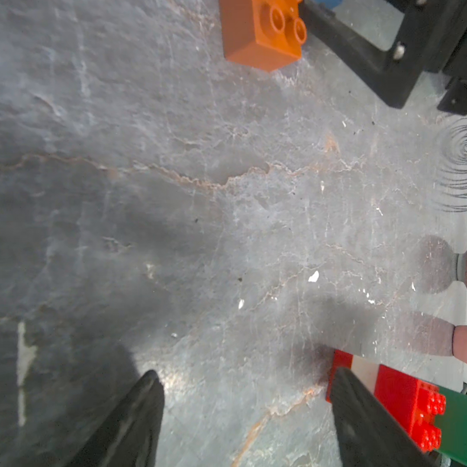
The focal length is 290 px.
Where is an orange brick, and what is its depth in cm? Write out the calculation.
Location: (264, 29)
Edges: (220, 13), (298, 8)
Span in pixels = √((298 - 220)² + (13 - 8)²) = 78 px
Real span ≈ 3.4 cm
Depth = focal length × real span / span in pixels = 290 × 3.4 / 78 = 12.6 cm
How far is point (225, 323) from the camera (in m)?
0.128
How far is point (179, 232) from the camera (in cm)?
11.1
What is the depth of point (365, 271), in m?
0.237
